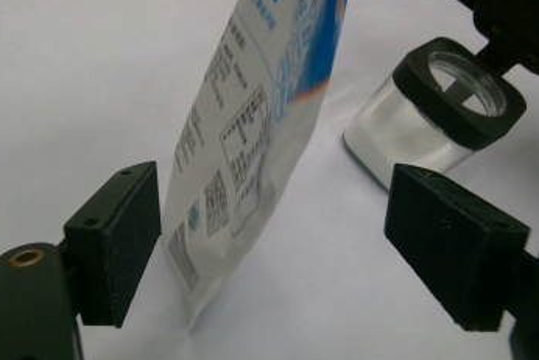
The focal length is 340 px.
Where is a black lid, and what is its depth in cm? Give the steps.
Position in the image: (474, 130)
Edge pixels: (411, 52), (506, 133)
Span in the image = √((506 - 411)² + (133 - 52)²) = 125 px
True span ≈ 7.2 cm
Distance = focal length × true span / span in the image = 340 × 7.2 / 125 = 19.6 cm
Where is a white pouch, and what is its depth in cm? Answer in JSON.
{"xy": [253, 117], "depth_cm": 10.9}
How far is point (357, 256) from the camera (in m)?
0.219
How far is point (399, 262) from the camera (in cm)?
22.6
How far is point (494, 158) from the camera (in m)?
0.322
